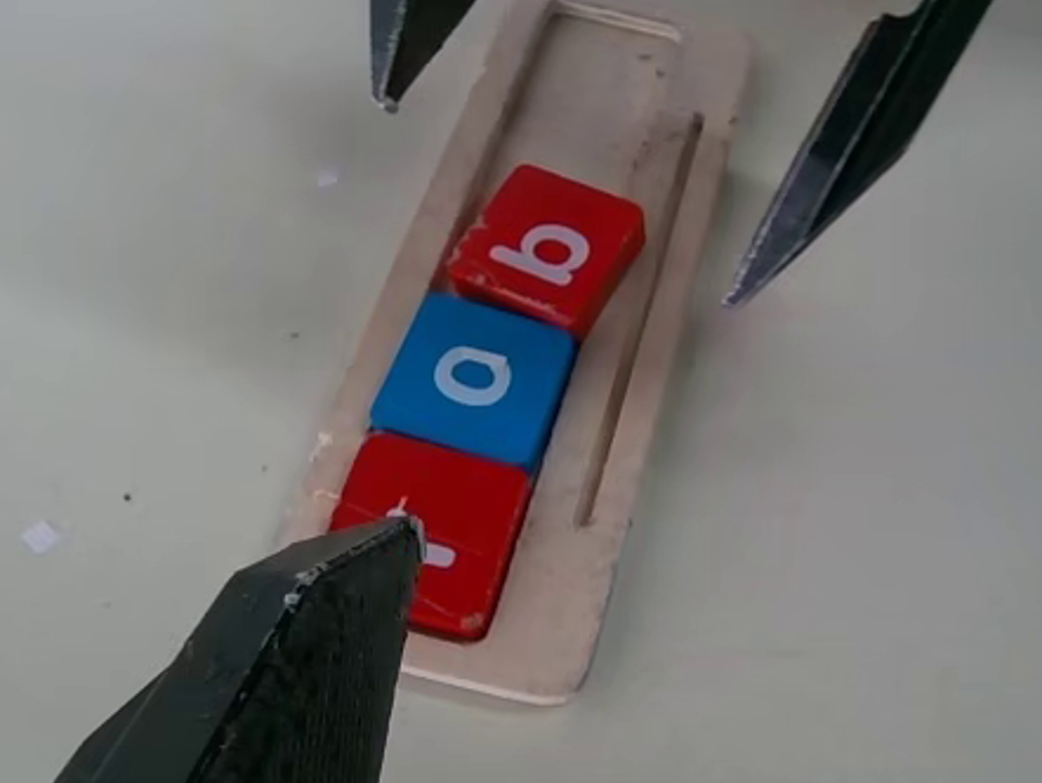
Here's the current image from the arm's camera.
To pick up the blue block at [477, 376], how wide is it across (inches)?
1.3 in, roughly.
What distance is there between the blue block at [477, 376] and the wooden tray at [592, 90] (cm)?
It's about 9.0 cm.
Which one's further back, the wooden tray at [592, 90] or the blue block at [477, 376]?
My answer is the wooden tray.
